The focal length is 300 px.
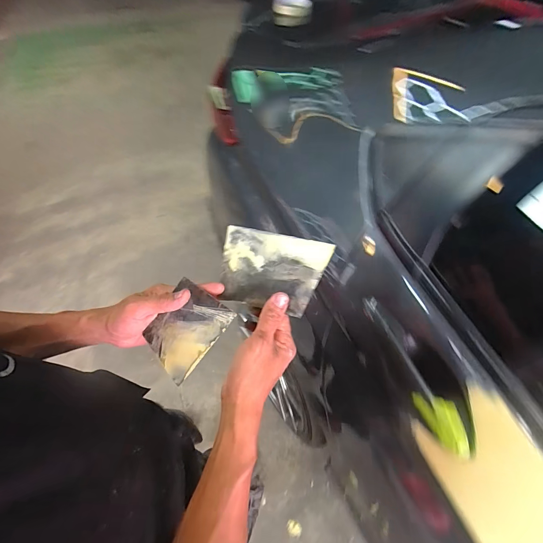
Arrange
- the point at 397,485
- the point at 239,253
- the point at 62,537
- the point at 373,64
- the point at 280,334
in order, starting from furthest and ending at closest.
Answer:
the point at 397,485 → the point at 373,64 → the point at 239,253 → the point at 280,334 → the point at 62,537

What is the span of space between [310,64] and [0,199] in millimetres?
2094

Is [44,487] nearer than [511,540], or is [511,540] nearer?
[44,487]

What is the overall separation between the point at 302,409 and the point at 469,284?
0.596 metres

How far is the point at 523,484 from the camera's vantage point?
39.0 cm

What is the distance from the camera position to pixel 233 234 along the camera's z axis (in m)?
0.418

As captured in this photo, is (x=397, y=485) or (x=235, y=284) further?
(x=397, y=485)

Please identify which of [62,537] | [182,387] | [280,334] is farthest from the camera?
[182,387]

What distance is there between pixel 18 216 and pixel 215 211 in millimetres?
1207

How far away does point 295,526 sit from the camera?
3.599ft

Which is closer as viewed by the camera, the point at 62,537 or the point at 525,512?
the point at 62,537

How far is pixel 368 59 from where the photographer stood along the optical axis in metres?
0.625

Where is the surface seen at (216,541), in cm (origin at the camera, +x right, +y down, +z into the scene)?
(-5.1, 25.3, 28.5)

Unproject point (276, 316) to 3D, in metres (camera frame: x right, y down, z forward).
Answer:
(0.006, 0.053, 0.357)

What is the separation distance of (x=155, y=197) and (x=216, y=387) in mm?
1174

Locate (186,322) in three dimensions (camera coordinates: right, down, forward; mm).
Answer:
(-107, 64, 384)

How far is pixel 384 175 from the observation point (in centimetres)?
51.1

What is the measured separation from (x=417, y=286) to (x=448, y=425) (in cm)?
20.2

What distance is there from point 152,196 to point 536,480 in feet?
6.413

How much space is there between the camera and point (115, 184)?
196.9 centimetres

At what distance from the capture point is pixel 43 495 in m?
0.197

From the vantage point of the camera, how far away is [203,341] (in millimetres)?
372

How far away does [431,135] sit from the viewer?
435 millimetres
